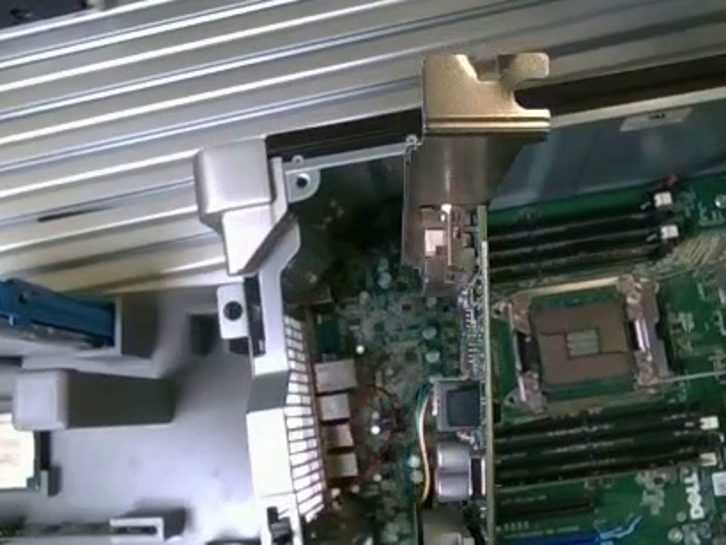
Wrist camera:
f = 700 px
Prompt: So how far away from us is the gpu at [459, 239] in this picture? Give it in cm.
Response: I'd say 13.9 centimeters.

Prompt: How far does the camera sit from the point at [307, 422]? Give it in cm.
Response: 38.3 centimeters from the camera.

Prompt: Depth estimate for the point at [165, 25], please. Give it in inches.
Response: The depth is 20.7 inches.

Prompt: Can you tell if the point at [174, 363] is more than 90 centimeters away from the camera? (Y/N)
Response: N

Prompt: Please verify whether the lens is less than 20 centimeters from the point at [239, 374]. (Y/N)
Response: N

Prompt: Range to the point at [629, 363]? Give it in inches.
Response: Around 16.1 inches.

